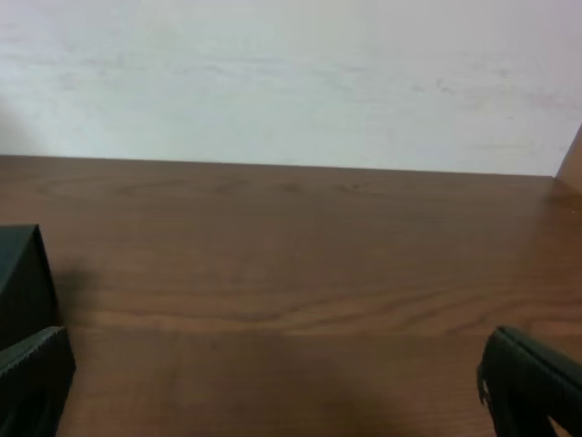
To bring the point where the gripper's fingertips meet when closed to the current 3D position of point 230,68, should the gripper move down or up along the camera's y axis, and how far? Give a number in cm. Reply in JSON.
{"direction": "up", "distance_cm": 24.4}

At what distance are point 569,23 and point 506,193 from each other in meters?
0.245

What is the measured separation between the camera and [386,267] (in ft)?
1.387

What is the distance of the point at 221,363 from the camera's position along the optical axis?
294 millimetres

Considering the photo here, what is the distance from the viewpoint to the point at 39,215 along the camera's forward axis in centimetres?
43.1

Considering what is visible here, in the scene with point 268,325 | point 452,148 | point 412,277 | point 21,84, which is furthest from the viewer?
point 452,148

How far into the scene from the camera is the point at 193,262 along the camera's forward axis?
1.288 feet

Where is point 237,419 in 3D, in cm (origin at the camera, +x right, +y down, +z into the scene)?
(-3.6, 13.3, 25.8)

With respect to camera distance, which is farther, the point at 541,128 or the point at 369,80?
the point at 541,128

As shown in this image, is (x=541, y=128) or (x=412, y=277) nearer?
(x=412, y=277)

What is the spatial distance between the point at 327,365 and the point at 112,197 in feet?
1.125

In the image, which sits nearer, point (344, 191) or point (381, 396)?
point (381, 396)

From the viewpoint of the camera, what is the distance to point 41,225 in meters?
0.415

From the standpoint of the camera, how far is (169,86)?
0.543m

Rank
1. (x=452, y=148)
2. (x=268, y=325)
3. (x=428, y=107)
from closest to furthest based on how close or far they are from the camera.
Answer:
(x=268, y=325)
(x=428, y=107)
(x=452, y=148)

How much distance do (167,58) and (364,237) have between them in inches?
13.94

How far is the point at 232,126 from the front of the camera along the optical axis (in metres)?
0.586

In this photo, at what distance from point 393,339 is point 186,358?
171mm

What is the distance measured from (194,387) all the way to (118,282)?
5.41 inches

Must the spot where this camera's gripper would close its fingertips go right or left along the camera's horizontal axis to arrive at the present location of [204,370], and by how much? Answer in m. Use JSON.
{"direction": "left", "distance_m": 0.056}

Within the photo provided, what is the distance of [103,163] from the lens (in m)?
0.566

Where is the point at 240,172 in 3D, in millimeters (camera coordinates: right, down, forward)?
(-76, -68, 585)

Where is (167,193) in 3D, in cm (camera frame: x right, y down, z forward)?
(-16.4, -3.3, 51.0)

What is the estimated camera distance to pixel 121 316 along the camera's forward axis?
32.1 cm

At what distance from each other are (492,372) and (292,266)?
317mm

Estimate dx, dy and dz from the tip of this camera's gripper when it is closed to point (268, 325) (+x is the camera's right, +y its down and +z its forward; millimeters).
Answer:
(-11, 56, 238)

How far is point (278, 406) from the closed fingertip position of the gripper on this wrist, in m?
0.200
